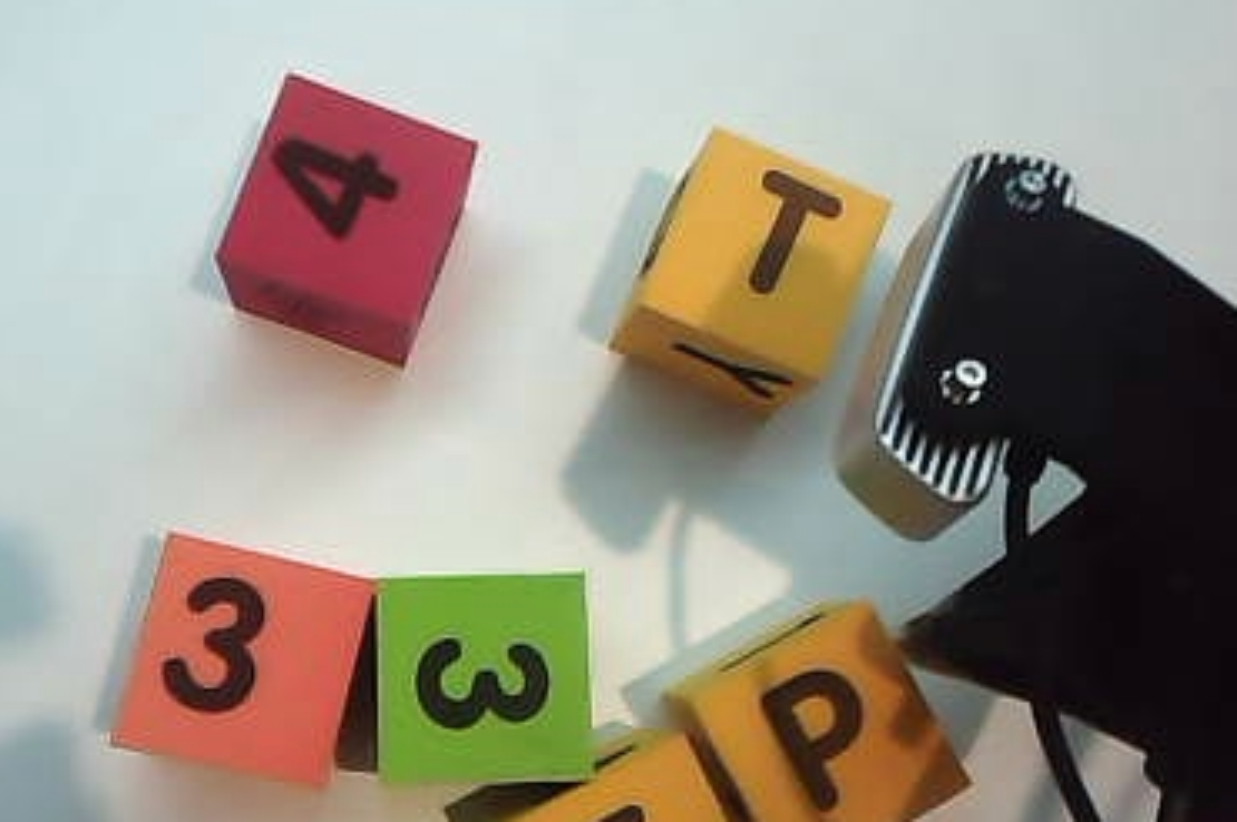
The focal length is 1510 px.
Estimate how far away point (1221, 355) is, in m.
0.271
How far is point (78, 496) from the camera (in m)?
0.406
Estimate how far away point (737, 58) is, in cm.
44.1
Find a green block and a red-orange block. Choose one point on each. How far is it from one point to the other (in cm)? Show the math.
Green block: at (483, 659), depth: about 35.9 cm
Red-orange block: at (245, 663), depth: about 35.4 cm
Gap in the image plane: about 5.5 cm
Depth gap = 35.9 - 35.4 = 0.5 cm
Distance = sqrt(gap in the image plane^2 + depth gap^2) = sqrt(5.5^2 + 0.5^2) = 5.5 cm
